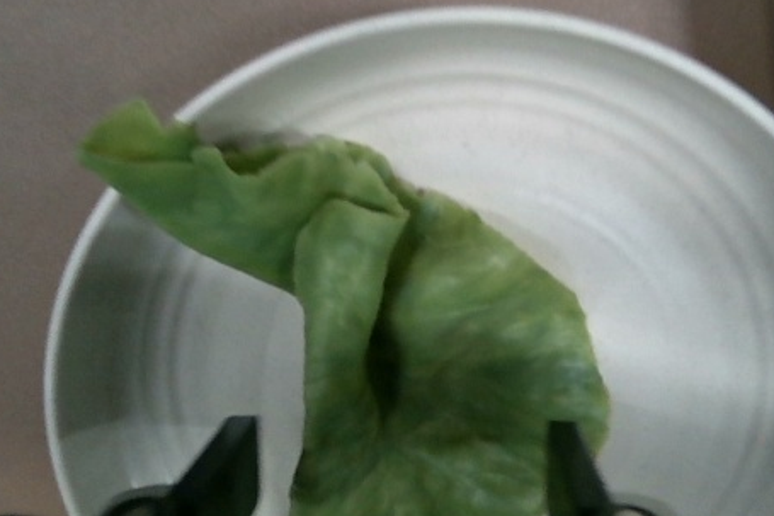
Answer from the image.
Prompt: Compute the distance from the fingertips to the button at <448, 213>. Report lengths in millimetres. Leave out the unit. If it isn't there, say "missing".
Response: missing

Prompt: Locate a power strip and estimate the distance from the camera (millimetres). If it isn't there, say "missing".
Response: missing

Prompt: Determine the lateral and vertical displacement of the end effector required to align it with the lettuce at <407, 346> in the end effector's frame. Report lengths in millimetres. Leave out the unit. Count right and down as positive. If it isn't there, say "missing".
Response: +2, -34

